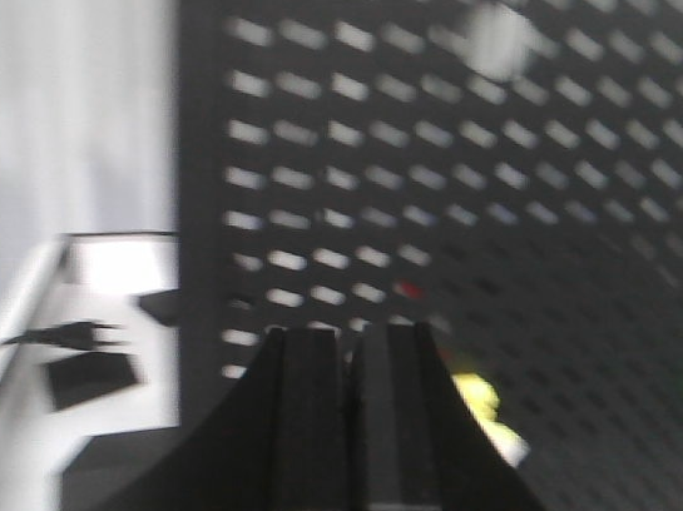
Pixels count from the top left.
(1) What's the camera's distance to the spot at pixel column 262, row 395 (cm)?
Solution: 8.8
(2) Please report the distance between the lens and the spot at pixel column 346, row 248. Answer in cm.
Solution: 22.8
(3) Which of these is closer to the viewer: the spot at pixel column 491, row 207 or the spot at pixel column 123, row 163?
Solution: spot at pixel column 491, row 207
(4) distance the spot at pixel column 346, row 248 and the spot at pixel column 267, row 277
Answer in cm.
Solution: 3.1
(5) Tell me how far into the scene the spot at pixel column 267, row 277 sits, measured from the camera. Answer in cm.
Solution: 22.5
(6) What is the distance between the camera and the spot at pixel column 669, row 144 (cm)?
Solution: 23.5
